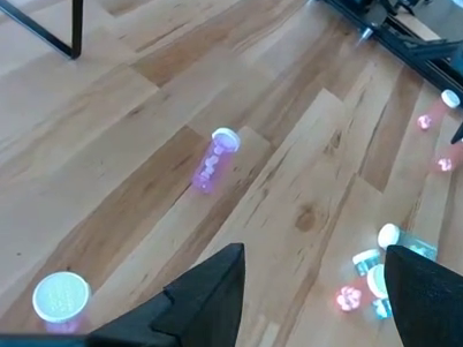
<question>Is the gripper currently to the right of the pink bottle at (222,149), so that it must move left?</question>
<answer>Yes.</answer>
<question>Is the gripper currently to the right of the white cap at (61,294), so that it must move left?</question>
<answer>Yes.</answer>
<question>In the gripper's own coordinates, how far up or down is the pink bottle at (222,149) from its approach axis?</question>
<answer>Down: 24 millimeters.</answer>
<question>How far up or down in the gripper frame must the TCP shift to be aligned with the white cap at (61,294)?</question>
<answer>Down: 61 millimeters.</answer>
